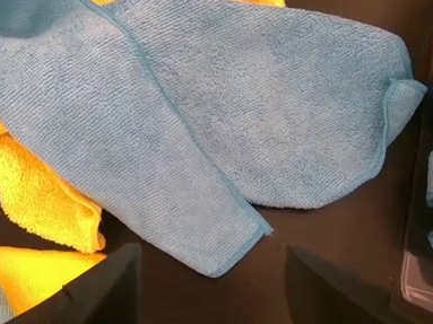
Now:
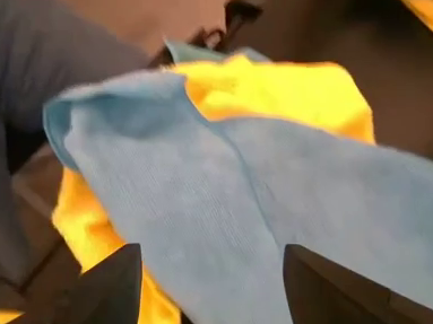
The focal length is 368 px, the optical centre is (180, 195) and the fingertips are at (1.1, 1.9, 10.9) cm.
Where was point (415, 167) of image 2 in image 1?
[323, 25]
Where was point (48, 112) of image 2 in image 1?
out of view
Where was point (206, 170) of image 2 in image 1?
[97, 58]
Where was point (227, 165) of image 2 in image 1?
[119, 49]
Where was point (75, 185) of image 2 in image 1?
out of view
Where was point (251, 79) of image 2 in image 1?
out of view
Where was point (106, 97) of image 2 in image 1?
out of view
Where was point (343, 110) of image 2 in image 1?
out of view
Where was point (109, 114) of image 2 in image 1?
out of view
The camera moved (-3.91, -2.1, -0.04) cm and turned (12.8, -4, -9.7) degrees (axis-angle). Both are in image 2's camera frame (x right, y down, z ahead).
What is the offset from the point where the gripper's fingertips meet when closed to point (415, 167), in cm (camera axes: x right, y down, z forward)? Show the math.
Same point in image 1: (323, 25)
Lens distortion: small
Corrected for the turn = (323, 25) rotated by (-12.8, 4, 9.7) degrees = (362, 140)
Parallax in x = 362 − 415 = -53 px
Pixels from centre = 362 − 180 = 182 px
Depth = (focal length × move right − pixels from centre × move ahead) ÷ parallax = (368 × (-3.91) − 182 × (-0.04)) ÷ (-53) = (-1438.88 − (-7.28)) ÷ (-53) = -1431.6 ÷ (-53) = 27.0 cm
Right of the camera ≈ 17.4 cm
Down from the camera ≈ -2.1 cm
Offset = (right, down, depth) − fingertips = (17.4, -2.1, 27.0) − (1.1, 1.9, 10.9) = (16.3, -4.0, 16.1) cm
Would the fingertips close on that exact spot? no
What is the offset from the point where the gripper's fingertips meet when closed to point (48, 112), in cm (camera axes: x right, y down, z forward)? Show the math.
Same point in image 1: out of view, so can't triangulate
Estimated depth ≈ 25.6 cm
Right of the camera = (x − centre x) × depth ÷ focal length = (48 − 180) × 25.6 ÷ 368 = -9.2 cm
Down from the camera = (y − centre y) × depth ÷ focal length = (112 − 195) × 25.6 ÷ 368 = -5.8 cm
Offset = (right, down, depth) − fingertips = (-9.2, -5.8, 25.6) − (1.1, 1.9, 10.9) = (-10.3, -7.7, 14.7) cm
Would the fingertips close on that exact spot? no
